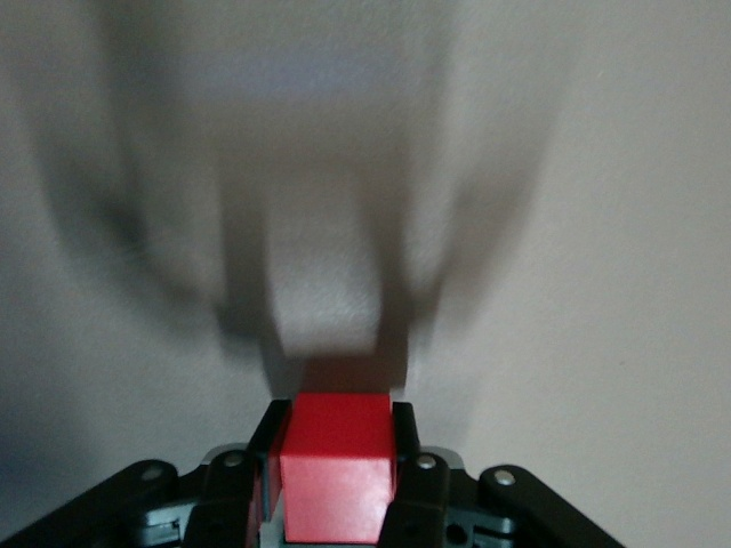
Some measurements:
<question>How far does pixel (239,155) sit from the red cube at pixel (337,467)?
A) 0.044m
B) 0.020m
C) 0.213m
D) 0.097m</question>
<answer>D</answer>
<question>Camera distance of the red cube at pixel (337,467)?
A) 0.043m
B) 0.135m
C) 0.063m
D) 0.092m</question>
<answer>B</answer>
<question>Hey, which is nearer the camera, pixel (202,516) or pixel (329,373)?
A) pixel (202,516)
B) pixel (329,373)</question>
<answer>A</answer>
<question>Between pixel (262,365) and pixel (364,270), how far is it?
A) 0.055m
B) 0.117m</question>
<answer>A</answer>
